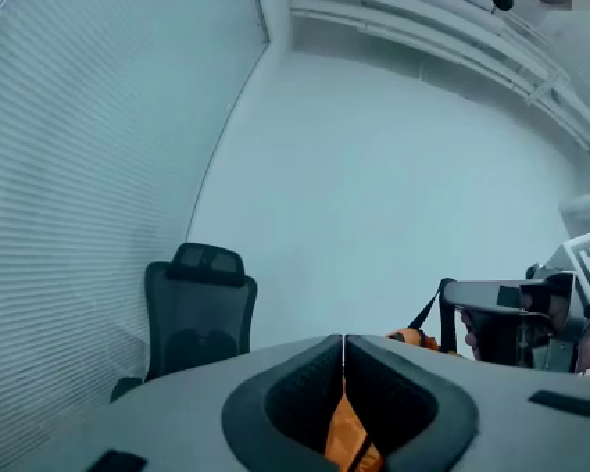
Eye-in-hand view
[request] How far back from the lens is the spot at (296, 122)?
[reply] around 132.6 cm
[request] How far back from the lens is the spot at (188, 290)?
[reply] around 92.4 cm
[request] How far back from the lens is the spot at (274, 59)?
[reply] around 127.9 cm
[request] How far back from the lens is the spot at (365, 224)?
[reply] around 118.7 cm
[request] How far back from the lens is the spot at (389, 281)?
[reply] around 113.1 cm
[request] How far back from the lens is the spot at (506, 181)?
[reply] around 106.6 cm
